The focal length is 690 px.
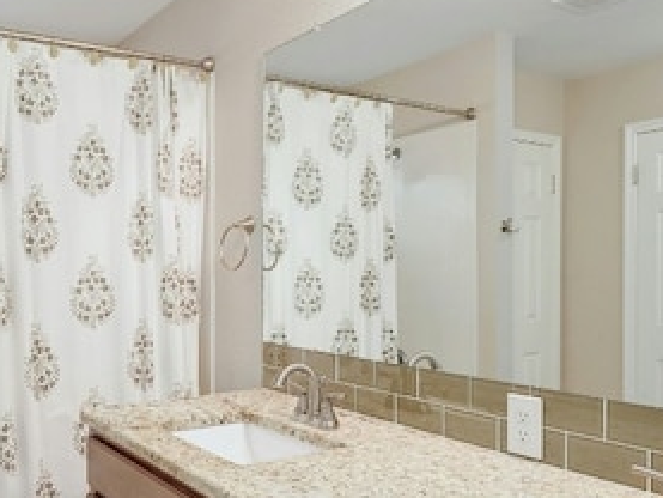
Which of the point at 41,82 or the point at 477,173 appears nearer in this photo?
the point at 477,173

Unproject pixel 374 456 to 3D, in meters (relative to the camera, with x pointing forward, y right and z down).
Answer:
(1.44, 0.08, 0.43)

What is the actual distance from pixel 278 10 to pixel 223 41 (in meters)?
0.32

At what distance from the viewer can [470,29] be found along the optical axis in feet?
5.51

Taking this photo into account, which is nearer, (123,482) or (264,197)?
(123,482)

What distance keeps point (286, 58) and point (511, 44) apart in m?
0.76

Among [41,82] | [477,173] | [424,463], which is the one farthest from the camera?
[41,82]

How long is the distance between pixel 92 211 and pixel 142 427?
0.84 m

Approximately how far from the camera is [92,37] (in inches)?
124

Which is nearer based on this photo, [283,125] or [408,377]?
[408,377]

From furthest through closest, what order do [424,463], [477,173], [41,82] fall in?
[41,82] → [477,173] → [424,463]

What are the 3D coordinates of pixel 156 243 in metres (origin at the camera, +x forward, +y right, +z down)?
(2.31, -0.60, -0.02)

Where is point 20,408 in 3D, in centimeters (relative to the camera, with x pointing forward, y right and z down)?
(198, -97, 49)

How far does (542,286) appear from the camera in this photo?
154 centimetres

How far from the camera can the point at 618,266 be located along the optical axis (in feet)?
4.69

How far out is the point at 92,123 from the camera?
2.19 metres

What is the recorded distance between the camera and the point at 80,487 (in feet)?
6.88

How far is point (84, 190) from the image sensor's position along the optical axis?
2156mm

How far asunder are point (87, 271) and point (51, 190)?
278 millimetres

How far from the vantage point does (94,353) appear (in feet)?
7.03

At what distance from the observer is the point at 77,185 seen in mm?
2141

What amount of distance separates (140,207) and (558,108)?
133cm

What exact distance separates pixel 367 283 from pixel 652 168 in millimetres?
772
